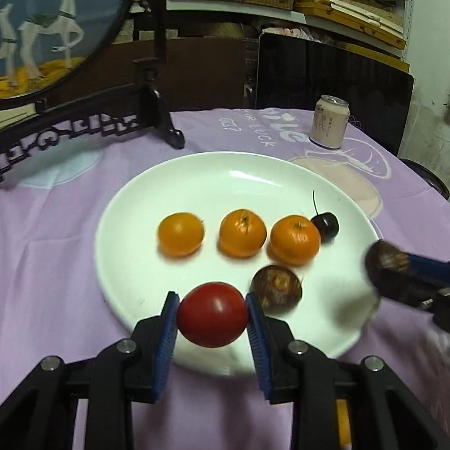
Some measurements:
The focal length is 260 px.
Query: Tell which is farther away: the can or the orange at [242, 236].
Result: the can
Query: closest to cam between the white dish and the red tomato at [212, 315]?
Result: the red tomato
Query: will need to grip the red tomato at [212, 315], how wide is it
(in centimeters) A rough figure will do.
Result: approximately 3 centimeters
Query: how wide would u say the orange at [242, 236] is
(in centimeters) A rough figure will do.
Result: approximately 4 centimeters
